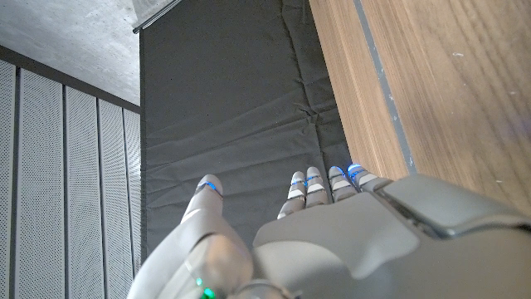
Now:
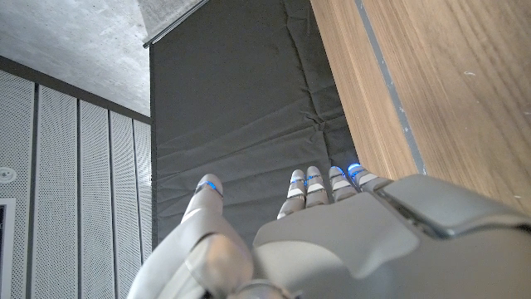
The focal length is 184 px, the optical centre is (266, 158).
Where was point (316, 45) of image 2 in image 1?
[311, 35]
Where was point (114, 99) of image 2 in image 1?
[103, 86]
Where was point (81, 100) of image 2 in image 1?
[67, 87]
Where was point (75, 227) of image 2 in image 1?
[61, 218]
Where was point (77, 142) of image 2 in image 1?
[63, 130]
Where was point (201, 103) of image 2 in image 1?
[192, 92]
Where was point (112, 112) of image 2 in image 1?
[101, 100]
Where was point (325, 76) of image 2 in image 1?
[319, 68]
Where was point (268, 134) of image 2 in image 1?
[260, 125]
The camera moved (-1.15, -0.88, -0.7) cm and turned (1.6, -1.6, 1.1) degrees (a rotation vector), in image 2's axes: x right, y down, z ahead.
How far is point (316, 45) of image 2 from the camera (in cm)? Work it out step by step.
In image 1: (311, 35)
Lens distortion: small, but non-square pixels can throw off triangulation
Depth ≈ 65.5 cm
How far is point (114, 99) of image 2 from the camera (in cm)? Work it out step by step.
In image 1: (103, 86)
Lens distortion: small, but non-square pixels can throw off triangulation
Depth ≈ 147.8 cm
